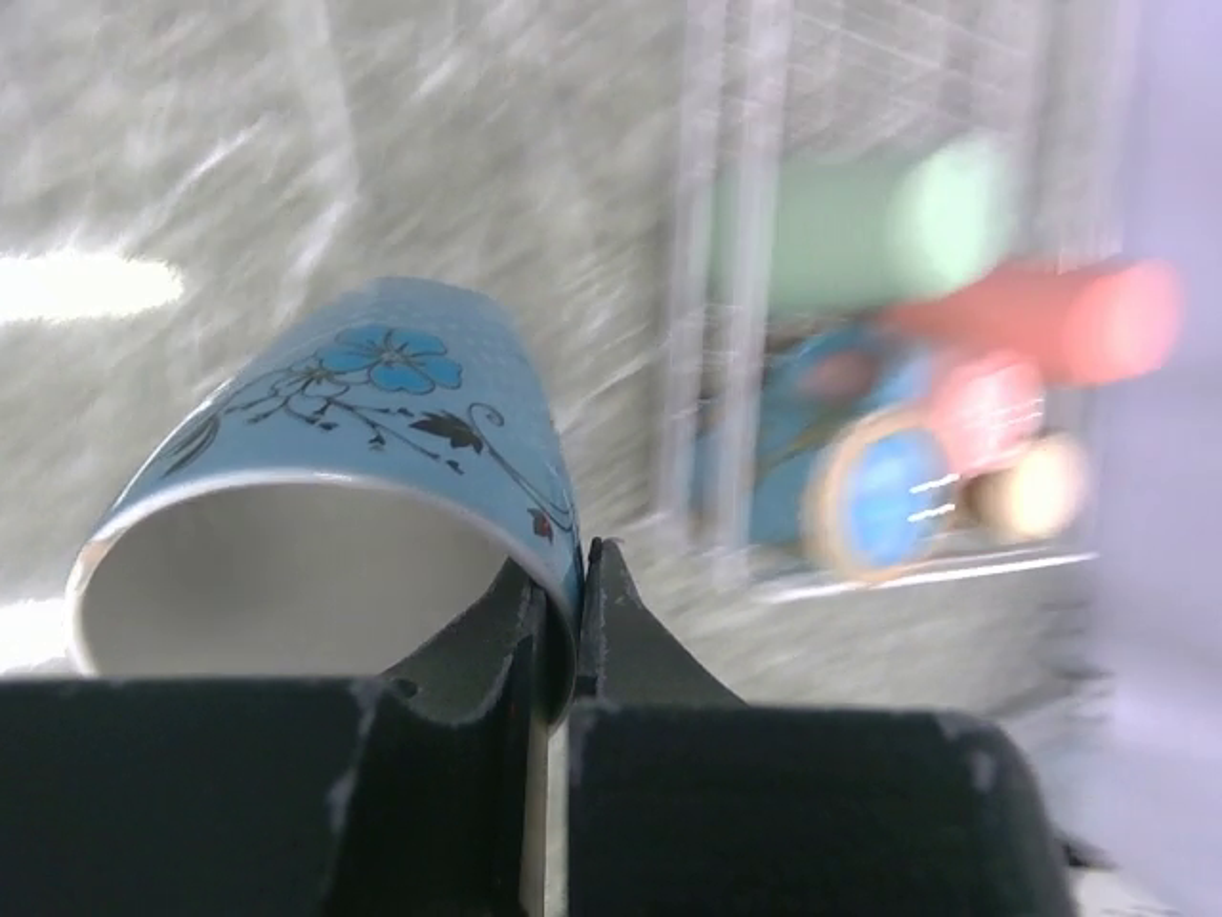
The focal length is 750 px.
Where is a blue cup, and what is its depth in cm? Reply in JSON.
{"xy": [329, 511], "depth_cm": 16.8}
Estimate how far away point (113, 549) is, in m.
0.12
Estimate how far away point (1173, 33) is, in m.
0.63
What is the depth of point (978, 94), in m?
0.57
